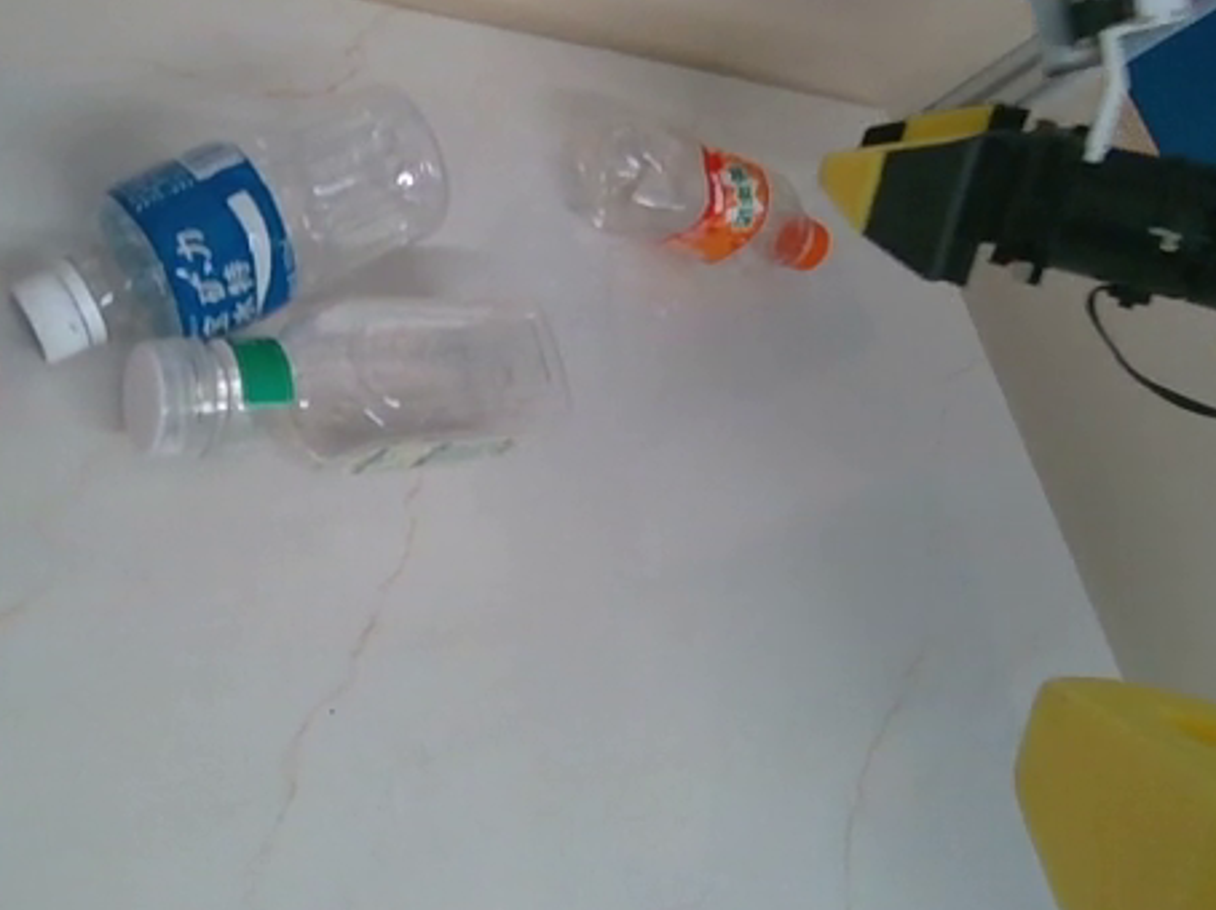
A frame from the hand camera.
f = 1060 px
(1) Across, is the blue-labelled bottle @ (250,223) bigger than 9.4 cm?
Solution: nope
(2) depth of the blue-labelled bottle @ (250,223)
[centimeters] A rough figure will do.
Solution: 36 cm
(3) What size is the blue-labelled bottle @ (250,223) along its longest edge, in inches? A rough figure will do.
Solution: 6 in
